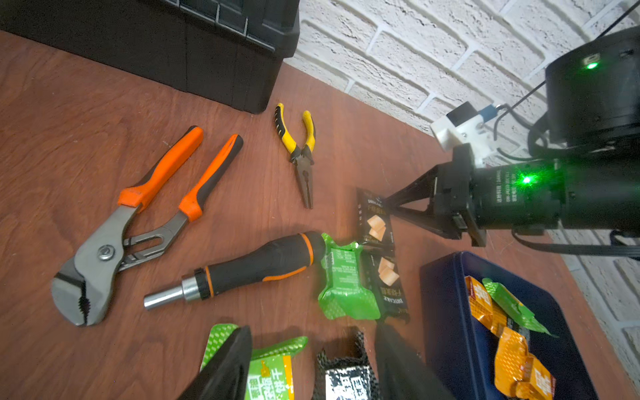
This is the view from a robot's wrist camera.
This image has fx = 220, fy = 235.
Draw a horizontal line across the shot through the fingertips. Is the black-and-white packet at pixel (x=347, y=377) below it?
Yep
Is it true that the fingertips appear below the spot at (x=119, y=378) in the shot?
Nope
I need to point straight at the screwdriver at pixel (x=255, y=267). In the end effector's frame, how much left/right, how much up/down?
Left 5.1 centimetres / down 4.3 centimetres
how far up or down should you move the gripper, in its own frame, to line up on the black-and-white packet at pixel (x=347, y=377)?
Down 11.4 centimetres
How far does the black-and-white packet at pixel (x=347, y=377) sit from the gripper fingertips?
12.4 centimetres
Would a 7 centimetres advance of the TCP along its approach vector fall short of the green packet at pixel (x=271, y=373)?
Nope
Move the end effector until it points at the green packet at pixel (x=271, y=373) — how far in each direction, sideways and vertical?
Left 3.3 centimetres / down 9.2 centimetres
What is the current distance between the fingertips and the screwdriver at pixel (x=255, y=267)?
10.9 centimetres
